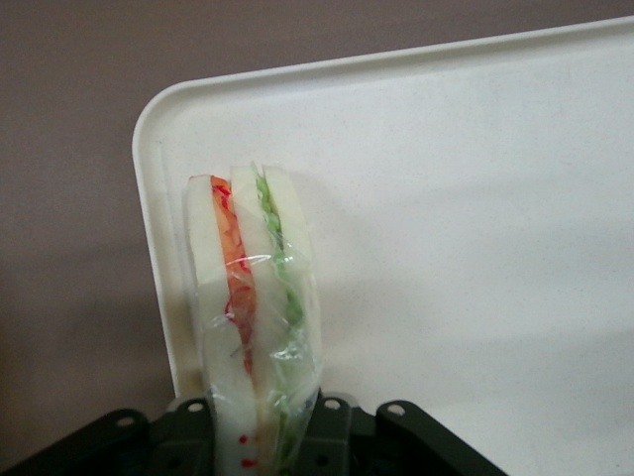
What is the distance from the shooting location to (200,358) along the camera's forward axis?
0.671 feet

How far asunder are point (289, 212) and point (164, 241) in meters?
0.089

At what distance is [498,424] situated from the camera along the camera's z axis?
217 millimetres

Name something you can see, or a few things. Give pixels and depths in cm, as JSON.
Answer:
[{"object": "sandwich", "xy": [253, 327], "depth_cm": 13.0}]

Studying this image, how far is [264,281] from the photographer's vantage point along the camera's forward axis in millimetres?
137

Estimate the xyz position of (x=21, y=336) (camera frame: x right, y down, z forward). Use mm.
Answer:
(-167, 52, 214)

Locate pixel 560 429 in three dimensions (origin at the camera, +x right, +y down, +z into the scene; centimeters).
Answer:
(13.7, 10.7, 21.8)

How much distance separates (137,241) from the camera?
0.695 ft

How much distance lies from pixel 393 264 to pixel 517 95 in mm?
113

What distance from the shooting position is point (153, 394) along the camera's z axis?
21.7 centimetres

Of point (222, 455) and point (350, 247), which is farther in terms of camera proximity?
point (350, 247)

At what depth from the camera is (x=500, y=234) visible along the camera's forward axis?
0.691 feet

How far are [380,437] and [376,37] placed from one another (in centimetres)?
19.3

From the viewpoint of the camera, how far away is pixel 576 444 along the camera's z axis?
21.9cm

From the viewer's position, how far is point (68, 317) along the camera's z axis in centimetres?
21.4

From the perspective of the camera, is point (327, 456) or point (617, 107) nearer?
point (327, 456)

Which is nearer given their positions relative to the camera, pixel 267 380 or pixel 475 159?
pixel 267 380

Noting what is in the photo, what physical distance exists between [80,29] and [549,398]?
328mm
